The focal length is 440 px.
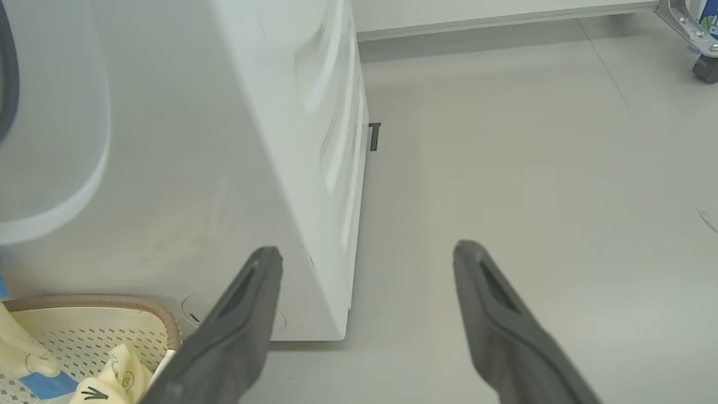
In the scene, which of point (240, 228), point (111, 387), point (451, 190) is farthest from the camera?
point (451, 190)

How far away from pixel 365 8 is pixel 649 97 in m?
0.515

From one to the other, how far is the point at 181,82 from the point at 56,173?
177mm

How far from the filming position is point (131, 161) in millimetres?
295

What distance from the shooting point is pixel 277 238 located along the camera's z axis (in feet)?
1.127

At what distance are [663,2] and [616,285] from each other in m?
0.574

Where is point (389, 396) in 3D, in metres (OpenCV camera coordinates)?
(0.033, 0.206, 0.455)

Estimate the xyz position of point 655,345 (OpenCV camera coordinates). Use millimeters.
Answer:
(314, 152, 442)

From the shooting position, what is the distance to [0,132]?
319 millimetres

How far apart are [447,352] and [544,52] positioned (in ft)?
2.138

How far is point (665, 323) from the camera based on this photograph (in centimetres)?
45.6

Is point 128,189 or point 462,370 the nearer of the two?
point 128,189

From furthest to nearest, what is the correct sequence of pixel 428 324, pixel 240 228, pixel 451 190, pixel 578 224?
pixel 451 190 > pixel 578 224 > pixel 428 324 > pixel 240 228

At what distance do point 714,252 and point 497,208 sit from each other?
26.2 centimetres

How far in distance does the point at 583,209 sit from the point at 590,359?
21.4 centimetres

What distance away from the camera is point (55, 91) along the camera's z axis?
0.936 ft

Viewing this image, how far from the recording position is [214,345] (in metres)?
0.077

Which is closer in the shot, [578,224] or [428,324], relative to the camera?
[428,324]

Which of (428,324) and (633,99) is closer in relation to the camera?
(428,324)

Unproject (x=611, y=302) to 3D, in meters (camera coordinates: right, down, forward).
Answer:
(0.289, 0.115, 0.484)

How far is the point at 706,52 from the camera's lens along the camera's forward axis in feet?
2.202

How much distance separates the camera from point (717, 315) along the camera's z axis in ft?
1.474

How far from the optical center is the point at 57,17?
0.244 m
